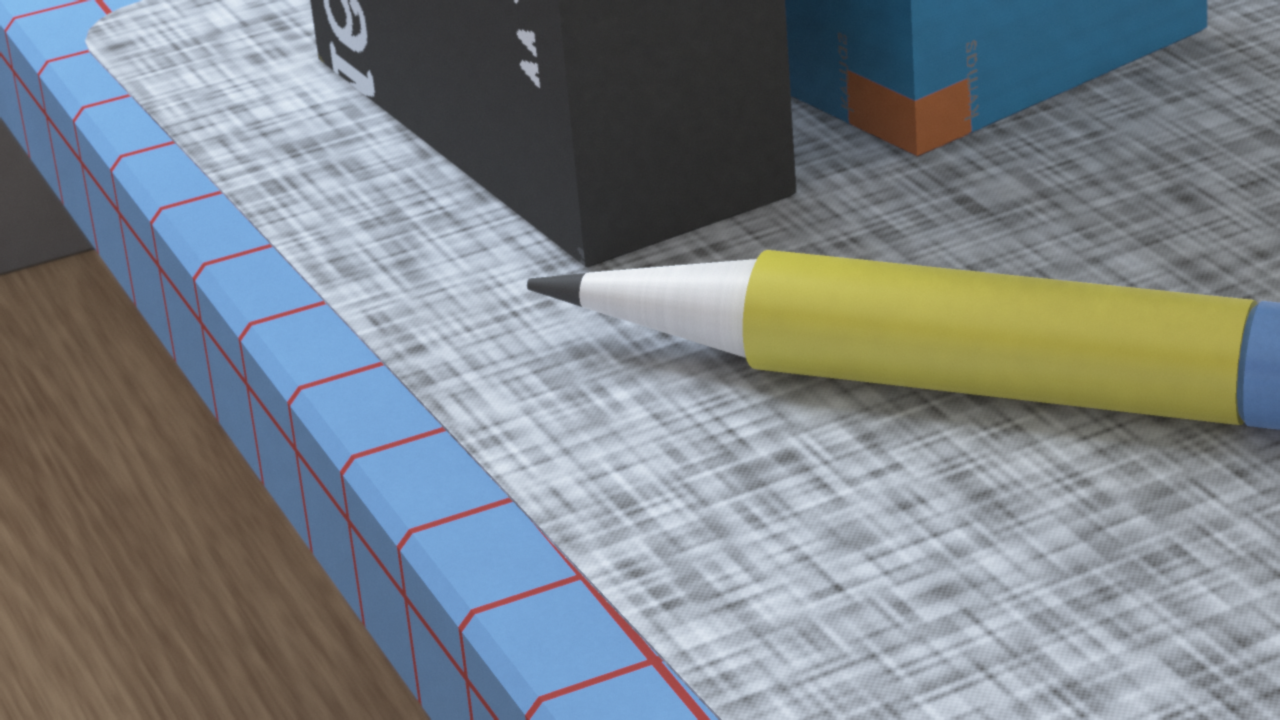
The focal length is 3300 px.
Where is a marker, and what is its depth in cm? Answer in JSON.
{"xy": [961, 331], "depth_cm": 44.2}
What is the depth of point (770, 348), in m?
0.452
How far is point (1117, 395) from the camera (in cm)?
43.7
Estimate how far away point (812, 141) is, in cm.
52.1
